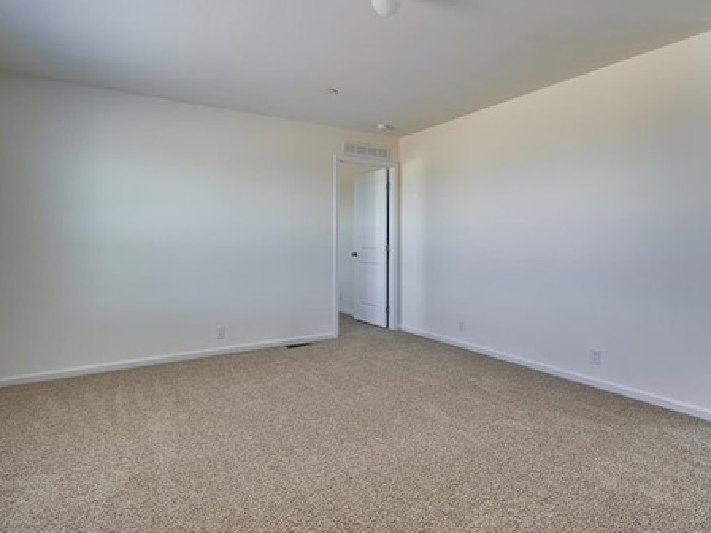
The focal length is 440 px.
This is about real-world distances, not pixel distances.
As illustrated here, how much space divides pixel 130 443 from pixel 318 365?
1.83 m

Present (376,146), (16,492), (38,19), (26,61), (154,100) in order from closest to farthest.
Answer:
1. (16,492)
2. (38,19)
3. (26,61)
4. (154,100)
5. (376,146)

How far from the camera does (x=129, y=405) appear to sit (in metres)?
3.36

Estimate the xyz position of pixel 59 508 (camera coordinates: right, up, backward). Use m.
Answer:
(-1.30, -1.06, -2.12)

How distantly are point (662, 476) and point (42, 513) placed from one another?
291 cm

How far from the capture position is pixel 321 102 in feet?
14.2

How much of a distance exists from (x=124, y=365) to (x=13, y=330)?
2.93 feet

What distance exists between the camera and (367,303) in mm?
6496

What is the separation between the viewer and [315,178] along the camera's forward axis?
17.1ft

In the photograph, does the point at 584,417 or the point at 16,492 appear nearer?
the point at 16,492

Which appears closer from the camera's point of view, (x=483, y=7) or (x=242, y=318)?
(x=483, y=7)

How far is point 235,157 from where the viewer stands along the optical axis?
15.6 feet

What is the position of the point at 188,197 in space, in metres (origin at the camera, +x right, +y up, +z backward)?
(-1.65, 0.70, -4.51)

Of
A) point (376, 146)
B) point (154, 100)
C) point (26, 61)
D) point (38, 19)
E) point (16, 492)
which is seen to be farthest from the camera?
point (376, 146)

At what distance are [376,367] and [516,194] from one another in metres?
2.14

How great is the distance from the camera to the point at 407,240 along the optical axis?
576 centimetres

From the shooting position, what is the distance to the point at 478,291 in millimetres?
4676

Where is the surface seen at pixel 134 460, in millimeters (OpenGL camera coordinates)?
(-1182, -1039, -2534)

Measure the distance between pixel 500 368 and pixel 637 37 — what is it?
9.37 ft

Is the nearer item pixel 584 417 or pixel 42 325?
pixel 584 417

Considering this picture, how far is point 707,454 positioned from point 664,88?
2396 mm

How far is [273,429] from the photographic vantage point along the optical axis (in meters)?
2.90

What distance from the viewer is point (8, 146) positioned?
12.4 ft
